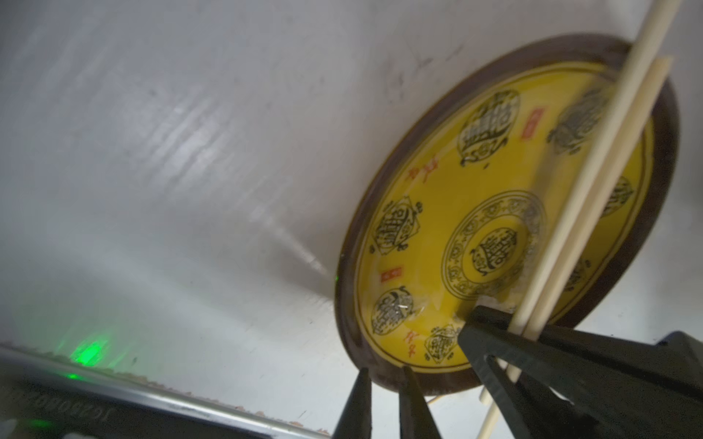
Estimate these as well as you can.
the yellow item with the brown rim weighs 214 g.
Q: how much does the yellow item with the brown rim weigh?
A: it weighs 214 g.
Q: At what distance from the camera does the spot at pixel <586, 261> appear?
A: roughly 13.5 centimetres
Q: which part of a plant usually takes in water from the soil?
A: the roots usually take in water from the soil.
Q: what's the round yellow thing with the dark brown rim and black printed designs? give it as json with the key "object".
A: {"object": "plate"}
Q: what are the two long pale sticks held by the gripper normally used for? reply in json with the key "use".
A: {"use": "picking up and eating food"}
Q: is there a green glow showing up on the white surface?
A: yes, there's a bright green glow on the white surface.
